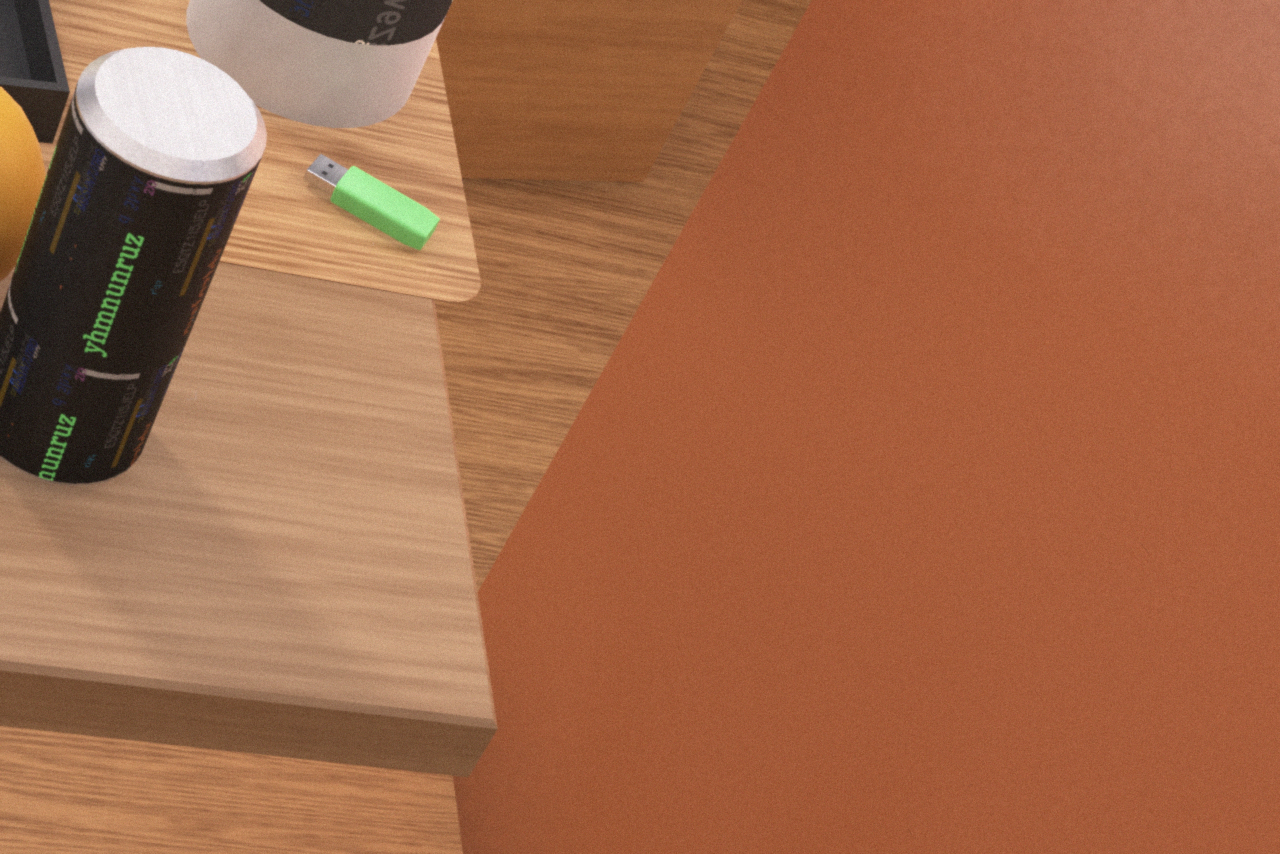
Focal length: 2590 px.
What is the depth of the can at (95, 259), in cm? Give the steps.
Actual span ≈ 5.2 cm
Edges: (26, 235), (203, 297)
Apparent span = sqrt((203 - 26)^2 + (297 - 235)^2) = 188 px
Depth = focal length * actual span / apparent span = 2590 * 5.2 / 188 = 71.6 cm
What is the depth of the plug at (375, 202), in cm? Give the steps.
Actual span ≈ 5.0 cm
Edges: (310, 165), (431, 235)
Apparent span = sqrt((431 - 310)^2 + (235 - 165)^2) = 140 px
Depth = focal length * actual span / apparent span = 2590 * 5.0 / 140 = 92.5 cm
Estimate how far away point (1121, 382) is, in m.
1.110
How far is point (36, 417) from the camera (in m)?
0.751
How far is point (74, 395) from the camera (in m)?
0.743
